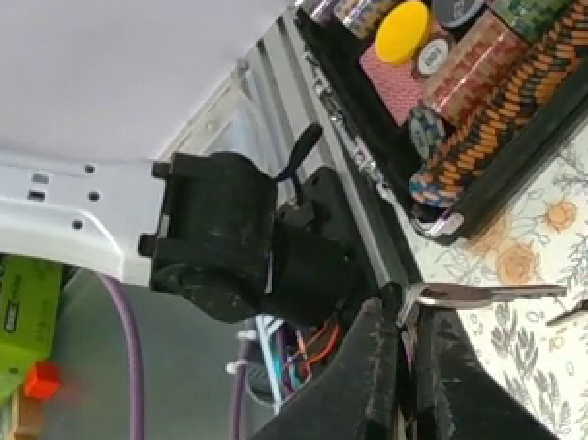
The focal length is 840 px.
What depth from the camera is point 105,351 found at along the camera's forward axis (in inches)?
32.67

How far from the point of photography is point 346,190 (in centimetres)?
61.7

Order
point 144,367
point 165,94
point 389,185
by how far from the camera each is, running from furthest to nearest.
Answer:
point 165,94 > point 144,367 > point 389,185

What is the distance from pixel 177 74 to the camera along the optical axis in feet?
2.619

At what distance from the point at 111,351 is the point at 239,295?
1.161 ft

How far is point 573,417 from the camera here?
1.354 ft

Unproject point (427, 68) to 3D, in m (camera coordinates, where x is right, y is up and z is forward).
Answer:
(0.091, 0.102, 0.559)

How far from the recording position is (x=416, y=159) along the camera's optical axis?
1.777 feet

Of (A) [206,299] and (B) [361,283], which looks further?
(B) [361,283]

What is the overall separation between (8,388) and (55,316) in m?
0.088

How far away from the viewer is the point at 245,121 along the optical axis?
0.772 meters

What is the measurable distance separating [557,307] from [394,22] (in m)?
0.256

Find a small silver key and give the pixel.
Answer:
(488,293)

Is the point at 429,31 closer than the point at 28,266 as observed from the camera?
Yes

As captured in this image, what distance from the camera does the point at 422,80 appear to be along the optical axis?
56.1 cm

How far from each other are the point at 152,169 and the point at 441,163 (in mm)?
168

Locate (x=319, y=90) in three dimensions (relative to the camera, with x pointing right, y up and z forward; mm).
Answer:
(21, 97, 630)

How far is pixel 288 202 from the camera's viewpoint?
2.134ft
